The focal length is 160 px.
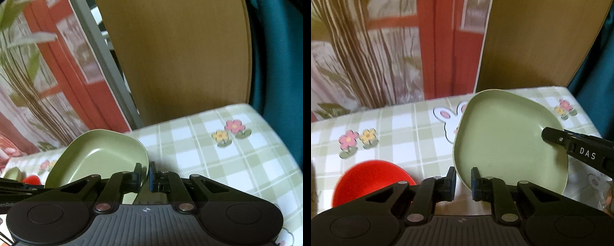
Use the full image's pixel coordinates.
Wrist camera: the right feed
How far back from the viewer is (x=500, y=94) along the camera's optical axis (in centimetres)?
18.6

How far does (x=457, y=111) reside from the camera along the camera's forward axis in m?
0.28

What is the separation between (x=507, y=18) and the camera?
225mm

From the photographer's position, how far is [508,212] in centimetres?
6.1

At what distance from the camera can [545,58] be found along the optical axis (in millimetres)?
311

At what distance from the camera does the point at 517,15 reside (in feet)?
0.73

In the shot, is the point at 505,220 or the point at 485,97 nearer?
the point at 505,220

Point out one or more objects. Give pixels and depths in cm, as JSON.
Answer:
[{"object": "green plate", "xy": [510, 142], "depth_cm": 18.0}]

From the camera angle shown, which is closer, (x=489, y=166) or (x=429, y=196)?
(x=429, y=196)

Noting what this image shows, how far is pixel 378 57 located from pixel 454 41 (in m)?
0.13

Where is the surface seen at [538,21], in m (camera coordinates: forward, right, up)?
(0.235, 0.143, 0.196)

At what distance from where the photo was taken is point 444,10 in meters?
0.19

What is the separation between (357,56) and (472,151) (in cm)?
23.1

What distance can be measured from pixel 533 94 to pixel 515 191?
302mm

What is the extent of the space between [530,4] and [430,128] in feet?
0.92

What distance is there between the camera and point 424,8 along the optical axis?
17.8cm

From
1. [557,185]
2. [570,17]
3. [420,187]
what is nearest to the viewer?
[420,187]

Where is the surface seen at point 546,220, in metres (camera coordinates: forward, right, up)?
(0.051, 0.035, -0.040)
